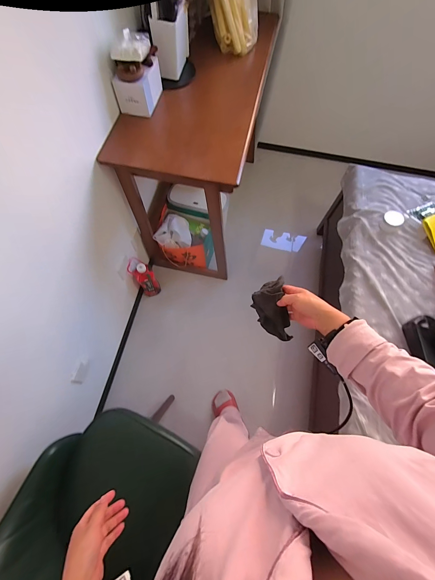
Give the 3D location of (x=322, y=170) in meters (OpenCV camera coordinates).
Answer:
(0.753, -0.861, 1.870)

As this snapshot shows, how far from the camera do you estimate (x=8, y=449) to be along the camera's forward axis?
66.6 cm

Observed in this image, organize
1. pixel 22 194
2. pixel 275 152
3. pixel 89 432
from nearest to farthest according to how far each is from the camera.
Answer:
pixel 22 194
pixel 89 432
pixel 275 152

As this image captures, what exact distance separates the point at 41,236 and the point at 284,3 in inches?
52.79

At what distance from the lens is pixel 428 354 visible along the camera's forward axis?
0.753 m

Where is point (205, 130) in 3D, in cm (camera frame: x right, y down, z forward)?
(-4.1, -53.8, 87.3)

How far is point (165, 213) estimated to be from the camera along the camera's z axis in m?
1.339

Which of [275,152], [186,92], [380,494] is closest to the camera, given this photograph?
[380,494]

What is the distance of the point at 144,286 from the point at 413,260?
1.128m

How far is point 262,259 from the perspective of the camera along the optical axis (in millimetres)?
2886

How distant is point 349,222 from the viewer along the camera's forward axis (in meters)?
1.074

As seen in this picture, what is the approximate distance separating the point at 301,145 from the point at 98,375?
1819 mm

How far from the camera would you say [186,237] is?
1232mm

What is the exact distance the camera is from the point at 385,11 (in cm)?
132.1

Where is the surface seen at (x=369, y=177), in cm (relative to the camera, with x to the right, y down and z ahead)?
(65.1, -48.5, 111.4)

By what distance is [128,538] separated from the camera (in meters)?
0.610

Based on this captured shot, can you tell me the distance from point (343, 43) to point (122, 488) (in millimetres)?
2185

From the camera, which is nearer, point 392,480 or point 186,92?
point 392,480

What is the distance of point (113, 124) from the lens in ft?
2.721

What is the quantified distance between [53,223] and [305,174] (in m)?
1.757

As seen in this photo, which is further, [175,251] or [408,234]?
[175,251]

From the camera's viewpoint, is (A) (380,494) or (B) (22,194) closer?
(A) (380,494)

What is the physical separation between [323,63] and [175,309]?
1.595 m
